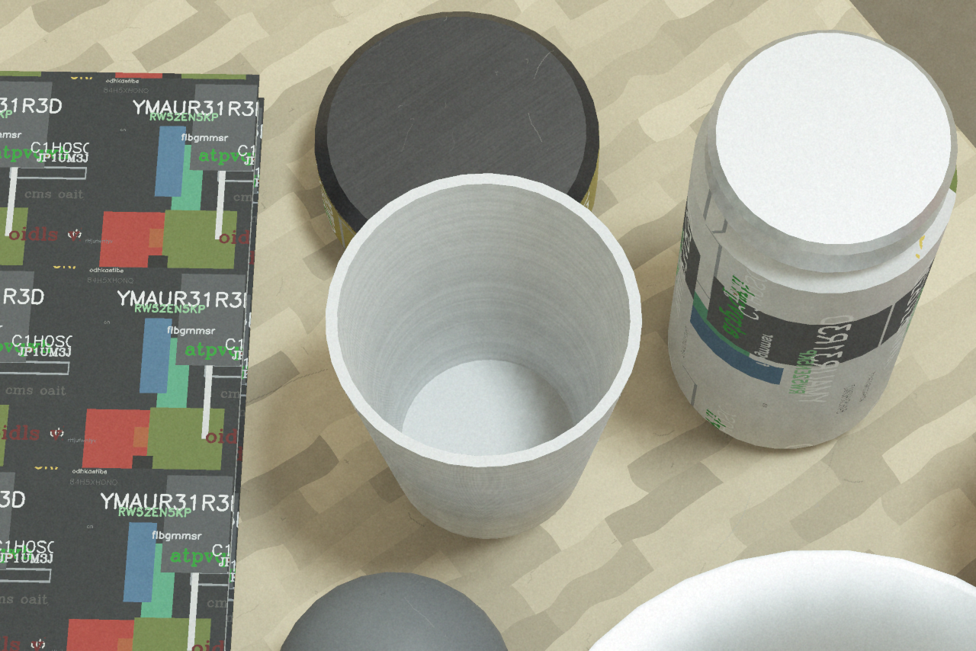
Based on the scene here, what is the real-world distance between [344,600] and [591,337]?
0.333ft

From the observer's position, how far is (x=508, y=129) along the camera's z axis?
2.517 feet

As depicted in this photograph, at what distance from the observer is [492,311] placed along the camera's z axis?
29.42 inches

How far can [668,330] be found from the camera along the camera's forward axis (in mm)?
771

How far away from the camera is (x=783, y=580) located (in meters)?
0.73

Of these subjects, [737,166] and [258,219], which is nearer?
[737,166]

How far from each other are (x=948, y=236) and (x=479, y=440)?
15.8 cm

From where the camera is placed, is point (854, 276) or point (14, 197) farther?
point (14, 197)

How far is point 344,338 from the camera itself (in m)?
0.68

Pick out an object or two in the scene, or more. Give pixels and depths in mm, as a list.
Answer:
- cup (484, 345): 765 mm

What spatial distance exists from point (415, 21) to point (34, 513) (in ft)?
0.61

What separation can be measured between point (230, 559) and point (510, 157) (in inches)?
5.66

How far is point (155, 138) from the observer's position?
0.79 metres

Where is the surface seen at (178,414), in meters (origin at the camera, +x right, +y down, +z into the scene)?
(-0.090, 0.026, 0.755)

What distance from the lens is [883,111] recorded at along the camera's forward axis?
645mm

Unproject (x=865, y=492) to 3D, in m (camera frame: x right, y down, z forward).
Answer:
(0.111, 0.049, 0.761)

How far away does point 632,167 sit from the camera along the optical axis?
31.53 inches

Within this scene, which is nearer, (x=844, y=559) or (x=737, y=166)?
(x=737, y=166)
